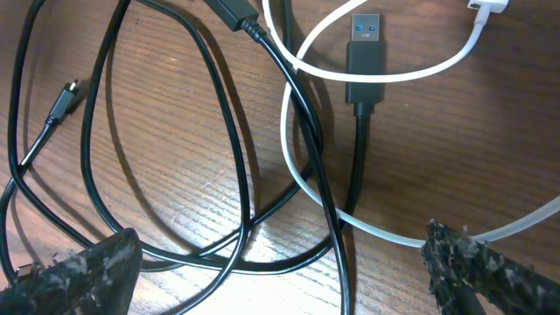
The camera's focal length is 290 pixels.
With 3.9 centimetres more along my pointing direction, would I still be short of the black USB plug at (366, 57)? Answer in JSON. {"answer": true}
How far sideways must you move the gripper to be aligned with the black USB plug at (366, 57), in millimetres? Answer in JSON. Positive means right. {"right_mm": 40}
